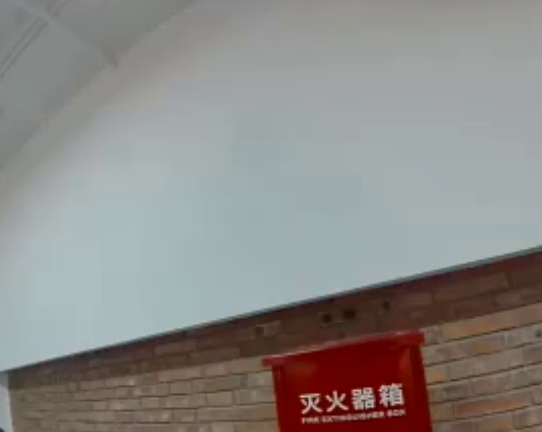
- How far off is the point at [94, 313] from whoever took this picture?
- 1181 millimeters
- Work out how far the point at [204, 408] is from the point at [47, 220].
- 1415 millimeters
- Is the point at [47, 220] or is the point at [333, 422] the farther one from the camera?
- The point at [47, 220]
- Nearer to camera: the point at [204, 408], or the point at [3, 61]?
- The point at [204, 408]
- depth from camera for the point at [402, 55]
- 1088 millimeters
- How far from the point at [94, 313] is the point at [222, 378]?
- 670 millimeters
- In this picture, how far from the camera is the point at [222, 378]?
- 1028 millimeters
